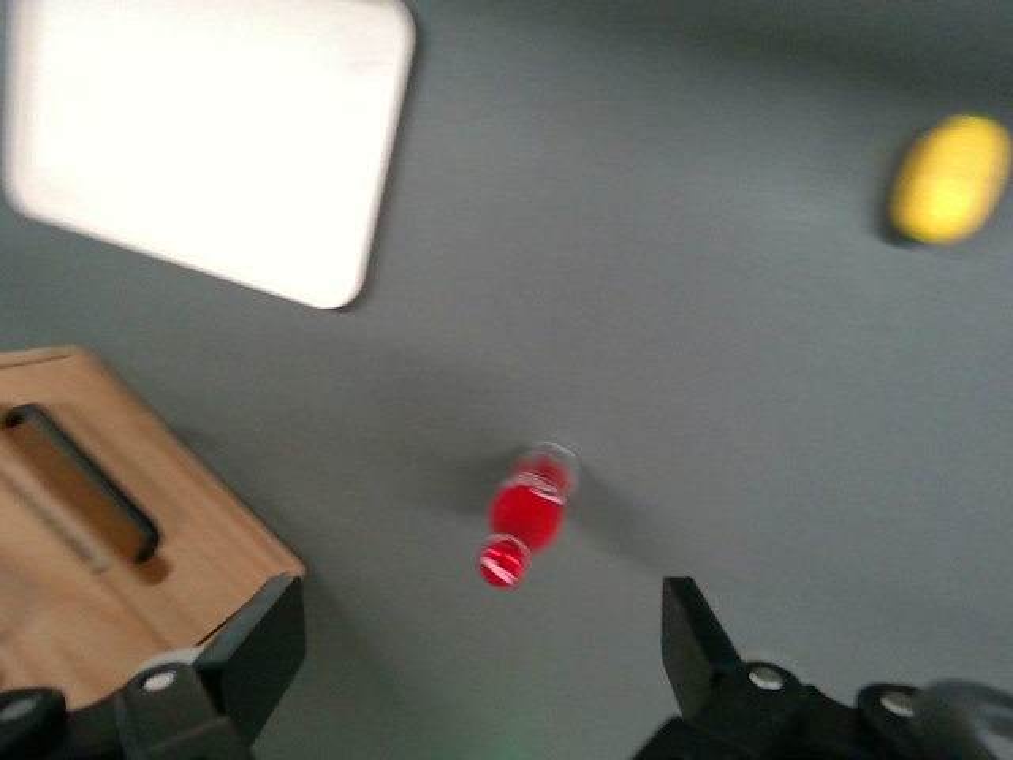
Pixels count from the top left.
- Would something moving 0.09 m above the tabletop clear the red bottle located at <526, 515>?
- Nope.
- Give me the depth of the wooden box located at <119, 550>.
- 0.506 m.
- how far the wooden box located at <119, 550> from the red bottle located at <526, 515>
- 0.349 m.
